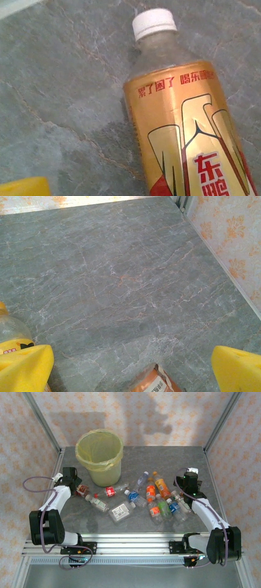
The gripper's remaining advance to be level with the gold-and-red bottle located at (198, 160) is 0.034 metres.
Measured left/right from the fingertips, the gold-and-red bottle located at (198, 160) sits 0.017 metres right.
